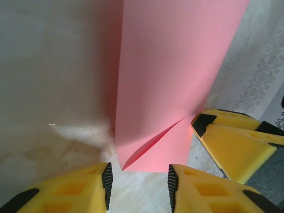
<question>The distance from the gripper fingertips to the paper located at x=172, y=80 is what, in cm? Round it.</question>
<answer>6 centimetres.</answer>
